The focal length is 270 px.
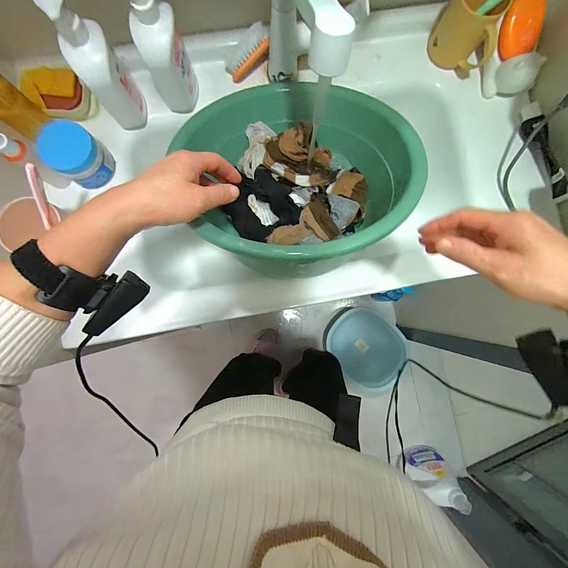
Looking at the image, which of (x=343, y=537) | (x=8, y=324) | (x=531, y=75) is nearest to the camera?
(x=343, y=537)

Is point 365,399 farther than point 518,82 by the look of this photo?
Yes

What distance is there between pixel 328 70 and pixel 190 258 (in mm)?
413

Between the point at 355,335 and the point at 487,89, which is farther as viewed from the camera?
the point at 355,335

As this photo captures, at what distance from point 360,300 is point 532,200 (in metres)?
0.870

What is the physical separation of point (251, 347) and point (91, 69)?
1.079 meters

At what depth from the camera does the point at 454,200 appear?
53.6cm

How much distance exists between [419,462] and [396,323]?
0.580 meters

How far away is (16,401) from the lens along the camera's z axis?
0.226 meters

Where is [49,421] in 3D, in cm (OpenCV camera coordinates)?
(-85.8, 50.4, 100.5)

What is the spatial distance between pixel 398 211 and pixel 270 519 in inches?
13.25

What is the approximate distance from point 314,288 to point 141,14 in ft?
1.496

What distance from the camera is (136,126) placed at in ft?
1.610

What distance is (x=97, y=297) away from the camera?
10.59 inches

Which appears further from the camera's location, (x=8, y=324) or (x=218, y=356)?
(x=218, y=356)

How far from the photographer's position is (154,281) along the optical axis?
0.498 metres

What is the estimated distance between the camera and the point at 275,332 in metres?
1.294

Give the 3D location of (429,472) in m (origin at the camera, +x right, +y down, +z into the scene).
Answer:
(0.577, 0.744, 1.086)

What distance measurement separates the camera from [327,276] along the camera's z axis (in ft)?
1.615

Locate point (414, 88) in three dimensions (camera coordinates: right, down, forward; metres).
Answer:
(0.256, -0.384, 0.538)

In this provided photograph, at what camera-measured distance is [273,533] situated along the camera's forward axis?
17.2cm

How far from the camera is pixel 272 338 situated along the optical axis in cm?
128.8

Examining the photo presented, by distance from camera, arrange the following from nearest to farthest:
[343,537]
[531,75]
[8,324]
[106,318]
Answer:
[343,537] → [8,324] → [106,318] → [531,75]
